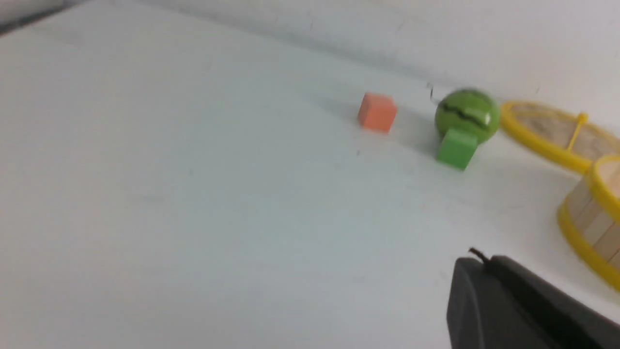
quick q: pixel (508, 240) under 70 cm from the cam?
Yes.
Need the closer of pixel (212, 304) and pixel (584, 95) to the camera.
Pixel (212, 304).
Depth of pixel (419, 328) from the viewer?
29.8 cm.
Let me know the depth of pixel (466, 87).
79.0 cm.
